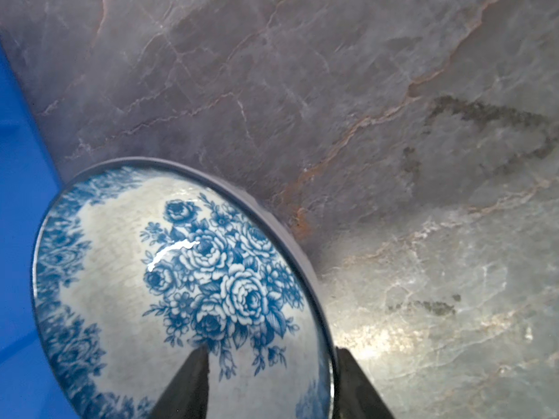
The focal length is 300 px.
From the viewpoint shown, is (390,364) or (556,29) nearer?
(556,29)

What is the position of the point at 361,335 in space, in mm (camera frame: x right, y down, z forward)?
(37, 54, 143)

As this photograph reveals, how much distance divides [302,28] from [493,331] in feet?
0.444

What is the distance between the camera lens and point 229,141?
13.7 centimetres

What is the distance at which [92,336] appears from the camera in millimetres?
128

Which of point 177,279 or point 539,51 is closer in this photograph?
point 539,51

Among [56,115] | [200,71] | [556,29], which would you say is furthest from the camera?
[56,115]

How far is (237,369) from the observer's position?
0.140 metres

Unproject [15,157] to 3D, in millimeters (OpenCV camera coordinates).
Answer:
(-137, -25, 151)

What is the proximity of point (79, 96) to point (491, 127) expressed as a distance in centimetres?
18.9

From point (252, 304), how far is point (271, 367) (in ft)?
0.084

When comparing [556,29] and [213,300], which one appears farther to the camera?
[213,300]

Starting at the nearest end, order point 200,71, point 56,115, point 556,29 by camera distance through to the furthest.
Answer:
1. point 556,29
2. point 200,71
3. point 56,115

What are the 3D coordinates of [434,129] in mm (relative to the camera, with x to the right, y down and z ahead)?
(57, -28, 113)

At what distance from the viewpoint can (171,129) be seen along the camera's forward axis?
5.70 inches

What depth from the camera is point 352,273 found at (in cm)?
13.7

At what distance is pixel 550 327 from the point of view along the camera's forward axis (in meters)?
0.120

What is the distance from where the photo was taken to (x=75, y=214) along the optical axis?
0.108 m

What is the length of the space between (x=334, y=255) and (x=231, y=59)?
92mm

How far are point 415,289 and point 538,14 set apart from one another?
0.325 ft

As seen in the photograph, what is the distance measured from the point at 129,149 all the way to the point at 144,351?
9.3 cm

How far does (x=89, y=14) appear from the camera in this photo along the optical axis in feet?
0.465

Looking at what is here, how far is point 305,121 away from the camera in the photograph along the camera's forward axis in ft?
0.412
